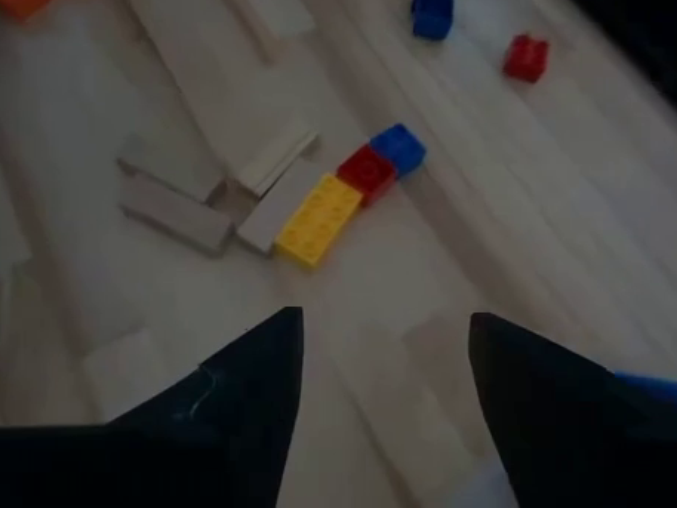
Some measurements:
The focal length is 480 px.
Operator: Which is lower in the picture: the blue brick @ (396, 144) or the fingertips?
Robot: the fingertips
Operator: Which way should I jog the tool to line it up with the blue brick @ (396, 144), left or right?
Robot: right
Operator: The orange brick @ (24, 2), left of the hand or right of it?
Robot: left
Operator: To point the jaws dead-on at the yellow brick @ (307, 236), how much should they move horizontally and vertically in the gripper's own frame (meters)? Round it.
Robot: left 0.04 meters, down 0.05 meters
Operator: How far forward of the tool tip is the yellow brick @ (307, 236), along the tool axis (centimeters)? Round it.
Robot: about 21 centimeters
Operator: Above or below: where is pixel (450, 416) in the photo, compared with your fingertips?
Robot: below
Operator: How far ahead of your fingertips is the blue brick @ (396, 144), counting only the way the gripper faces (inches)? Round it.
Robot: about 10 inches
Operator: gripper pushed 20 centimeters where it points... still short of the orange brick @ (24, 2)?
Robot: yes
